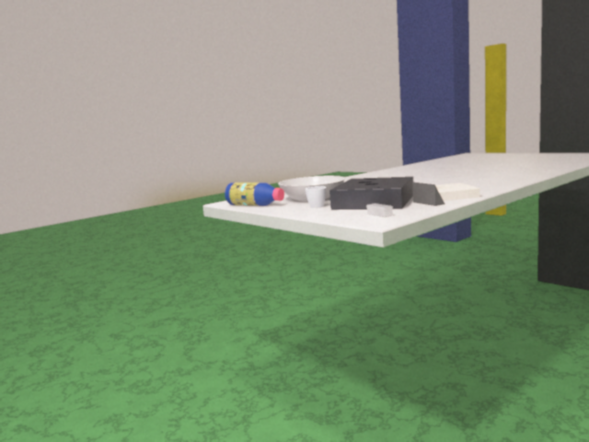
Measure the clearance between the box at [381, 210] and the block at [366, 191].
1.3 inches
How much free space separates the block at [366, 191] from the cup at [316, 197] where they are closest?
0.9 inches
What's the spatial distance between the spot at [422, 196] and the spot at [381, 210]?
5.7 inches
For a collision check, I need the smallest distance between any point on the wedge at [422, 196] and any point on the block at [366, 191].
0.5 inches
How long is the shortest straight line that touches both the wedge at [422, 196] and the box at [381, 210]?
4.7 inches
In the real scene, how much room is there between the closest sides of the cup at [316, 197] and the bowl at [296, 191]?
0.6 inches
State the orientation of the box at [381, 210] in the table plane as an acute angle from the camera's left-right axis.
58 degrees
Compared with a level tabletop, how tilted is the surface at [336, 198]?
90 degrees
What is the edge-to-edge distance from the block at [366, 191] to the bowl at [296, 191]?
0.3 inches
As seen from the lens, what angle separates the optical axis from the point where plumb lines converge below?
79 degrees
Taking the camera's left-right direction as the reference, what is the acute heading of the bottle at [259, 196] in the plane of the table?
32 degrees
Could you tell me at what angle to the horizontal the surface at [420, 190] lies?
90 degrees
